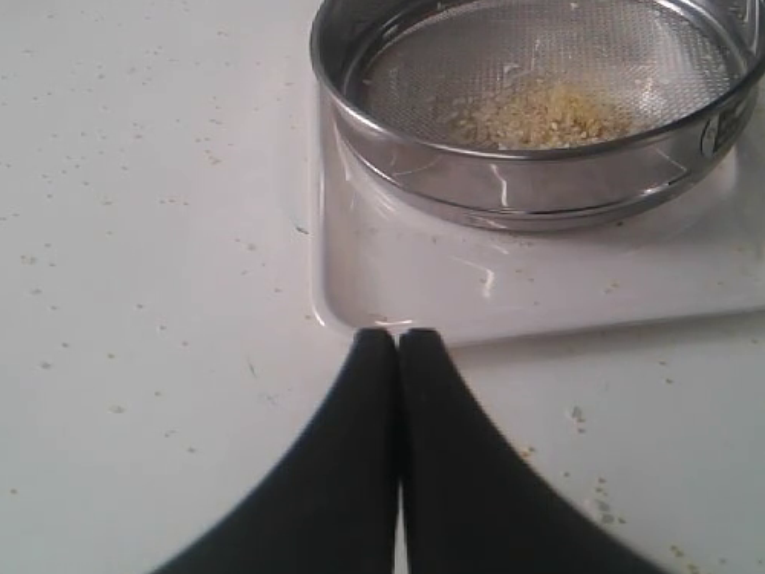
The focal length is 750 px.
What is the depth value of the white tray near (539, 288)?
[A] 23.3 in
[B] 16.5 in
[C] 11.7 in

[C]

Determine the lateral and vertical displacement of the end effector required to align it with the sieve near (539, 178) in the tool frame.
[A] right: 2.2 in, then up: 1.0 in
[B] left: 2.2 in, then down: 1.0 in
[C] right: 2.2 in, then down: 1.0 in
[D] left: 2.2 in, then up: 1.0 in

[C]

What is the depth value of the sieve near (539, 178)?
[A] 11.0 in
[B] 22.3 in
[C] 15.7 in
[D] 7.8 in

[A]

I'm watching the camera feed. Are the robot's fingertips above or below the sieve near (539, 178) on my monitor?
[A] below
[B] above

[A]

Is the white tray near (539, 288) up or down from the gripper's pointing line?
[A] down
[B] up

[A]

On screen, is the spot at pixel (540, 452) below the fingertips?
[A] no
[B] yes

[B]

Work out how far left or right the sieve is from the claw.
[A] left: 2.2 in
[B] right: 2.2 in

[B]

